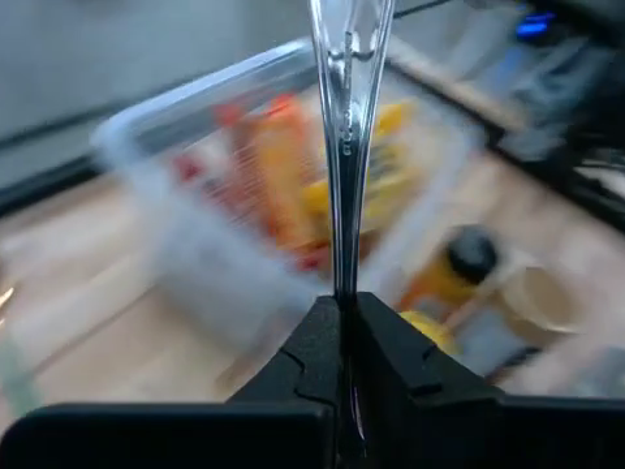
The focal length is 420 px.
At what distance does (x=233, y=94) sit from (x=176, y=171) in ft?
0.230

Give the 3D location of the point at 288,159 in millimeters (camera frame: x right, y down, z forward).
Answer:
(-18, -54, 304)

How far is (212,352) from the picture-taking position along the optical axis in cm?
31.9

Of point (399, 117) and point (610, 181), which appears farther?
point (610, 181)

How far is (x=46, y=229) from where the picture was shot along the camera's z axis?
1.146 ft

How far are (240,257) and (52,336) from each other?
0.609 feet

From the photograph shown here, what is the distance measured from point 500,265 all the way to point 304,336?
271 millimetres

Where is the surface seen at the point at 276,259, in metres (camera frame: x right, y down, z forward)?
(-0.018, 0.012, 0.207)

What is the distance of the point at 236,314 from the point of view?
29.2 cm

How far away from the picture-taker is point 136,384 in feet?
0.948

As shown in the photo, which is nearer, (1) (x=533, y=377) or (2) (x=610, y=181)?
(1) (x=533, y=377)

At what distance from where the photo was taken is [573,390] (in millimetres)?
383

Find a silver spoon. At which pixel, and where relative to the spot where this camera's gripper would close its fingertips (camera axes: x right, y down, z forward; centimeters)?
[344,130], offset (0.0, -4.4, -1.2)

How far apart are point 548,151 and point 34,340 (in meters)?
0.683

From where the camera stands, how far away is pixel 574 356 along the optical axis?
41.1cm

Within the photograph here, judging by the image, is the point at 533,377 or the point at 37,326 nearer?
the point at 37,326

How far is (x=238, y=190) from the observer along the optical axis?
290 mm

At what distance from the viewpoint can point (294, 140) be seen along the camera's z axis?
0.307m
